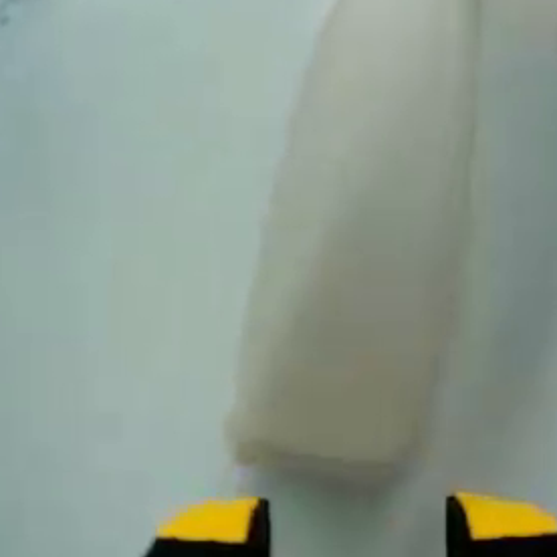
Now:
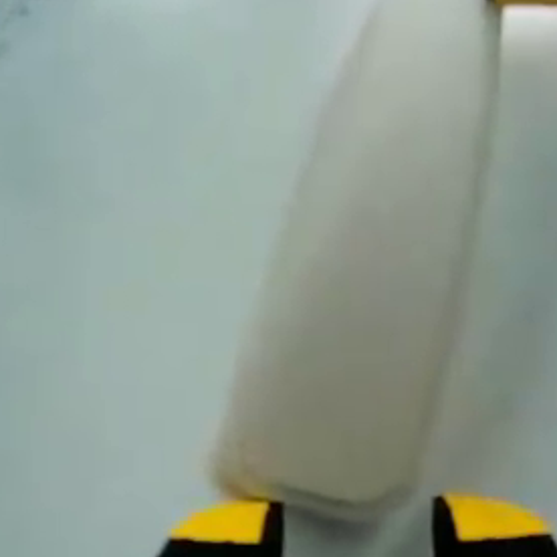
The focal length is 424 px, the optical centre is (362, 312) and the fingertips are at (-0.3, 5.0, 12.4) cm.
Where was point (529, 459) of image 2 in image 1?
[535, 424]
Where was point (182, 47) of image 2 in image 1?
[161, 34]
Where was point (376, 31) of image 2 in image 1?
out of view
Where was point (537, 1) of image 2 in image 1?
out of view
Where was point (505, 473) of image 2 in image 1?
[511, 439]
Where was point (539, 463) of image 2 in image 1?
[545, 428]
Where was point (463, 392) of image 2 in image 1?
[464, 357]
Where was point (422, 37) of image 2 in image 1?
out of view
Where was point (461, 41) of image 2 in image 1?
out of view
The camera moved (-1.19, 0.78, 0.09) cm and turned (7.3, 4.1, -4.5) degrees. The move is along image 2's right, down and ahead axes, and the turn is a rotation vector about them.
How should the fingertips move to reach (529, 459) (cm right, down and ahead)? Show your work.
In image 1: (535, 424)
Lens distortion: too large to triangulate
Depth ≈ 13.4 cm
Right of the camera ≈ 5.9 cm
Down from the camera ≈ 5.1 cm
Offset = (right, down, depth) - fingertips = (5.9, 5.1, 13.4) - (-0.3, 5.0, 12.4) = (6.2, 0.1, 1.0) cm
Would the fingertips close on that exact spot? no
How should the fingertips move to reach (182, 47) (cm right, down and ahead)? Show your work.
In image 1: (161, 34)
Lens distortion: too large to triangulate
Depth ≈ 17.2 cm
Right of the camera ≈ -9.2 cm
Down from the camera ≈ -13.6 cm
Offset = (right, down, depth) - fingertips = (-9.2, -13.6, 17.2) - (-0.3, 5.0, 12.4) = (-8.9, -18.6, 4.8) cm
Would the fingertips close on that exact spot? no
